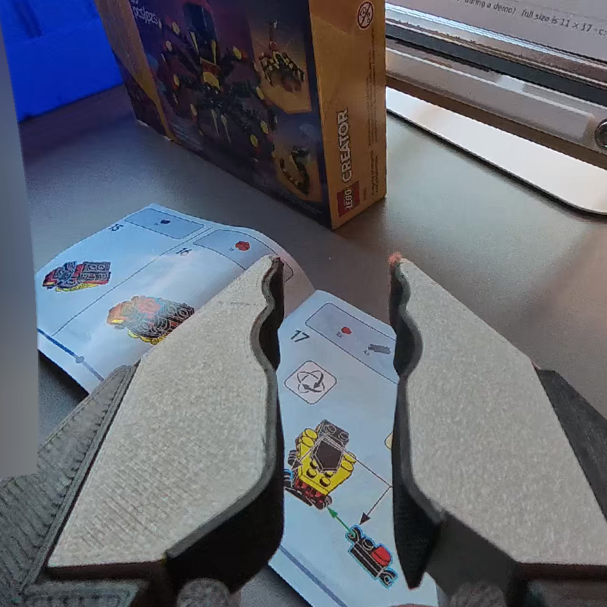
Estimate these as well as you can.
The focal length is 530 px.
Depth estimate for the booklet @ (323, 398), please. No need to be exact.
Approx. 0.21 metres
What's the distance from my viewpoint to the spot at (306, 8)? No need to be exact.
Approx. 0.20 metres
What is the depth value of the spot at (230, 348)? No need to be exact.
Approx. 0.10 metres
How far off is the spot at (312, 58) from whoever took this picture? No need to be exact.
Approx. 0.22 metres
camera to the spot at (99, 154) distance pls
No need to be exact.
Approx. 0.36 metres
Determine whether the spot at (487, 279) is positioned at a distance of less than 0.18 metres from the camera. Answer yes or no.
No
